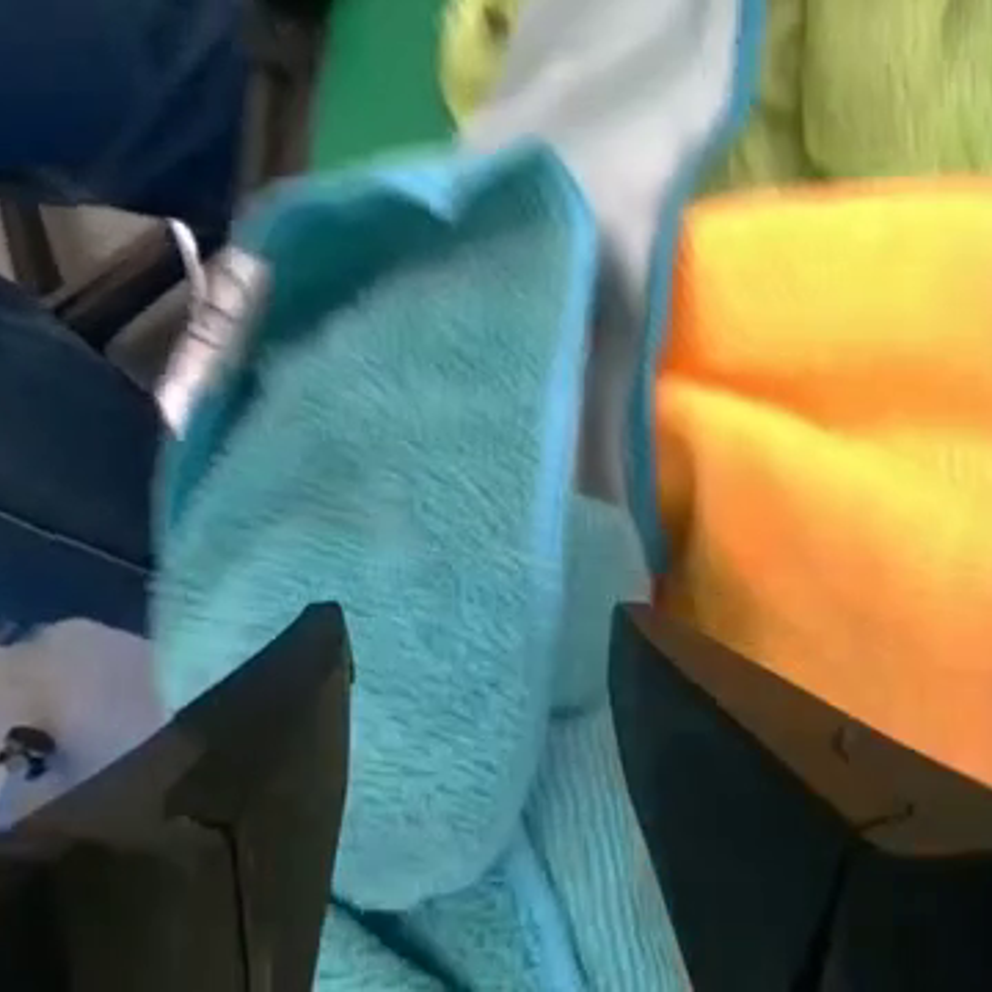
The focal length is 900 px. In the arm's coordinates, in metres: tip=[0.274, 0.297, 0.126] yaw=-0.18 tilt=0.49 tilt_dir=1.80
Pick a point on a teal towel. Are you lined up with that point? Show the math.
Teal towel: pixel (384, 524)
Going straight down, the gripper lands at: (519, 638)
Gap right in the image: about -0.024 m
Gap up in the image: about 0.018 m
Image right, in the arm's axes = (cos(yaw), sin(yaw)) = (cos(-0.18), sin(-0.18)) = (0.984, -0.179)
Image up, in the arm's axes = (-sin(yaw), cos(yaw)) = (0.179, 0.984)
Move = gap right * image right + gap up * image up = -0.024 * (0.984, -0.179) + 0.018 * (0.179, 0.984) = (-0.020, 0.022) m
Goal = tip + move = (0.274, 0.297) + (-0.020, 0.022) = (0.254, 0.319) m
Distance to move = sqrt((-0.020)^2 + 0.022^2) = 0.030 m
Lined up (within 0.02 m)? 0.030 >= 0.02, so no
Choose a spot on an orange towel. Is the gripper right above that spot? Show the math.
Orange towel: pixel (987, 469)
Going straight down, the gripper lands at: (519, 638)
Gap right in the image: about 0.073 m
Gap up in the image: about 0.027 m
Image right, in the arm's axes = (cos(yaw), sin(yaw)) = (cos(-0.18), sin(-0.18)) = (0.984, -0.179)
Image up, in the arm's axes = (-sin(yaw), cos(yaw)) = (0.179, 0.984)
Move = gap right * image right + gap up * image up = 0.073 * (0.984, -0.179) + 0.027 * (0.179, 0.984) = (0.077, 0.014) m
Goal = tip + move = (0.274, 0.297) + (0.077, 0.014) = (0.351, 0.311) m
Distance to move = sqrt(0.077^2 + 0.014^2) = 0.078 m
Lined up (within 0.02 m)? 0.078 >= 0.02, so no
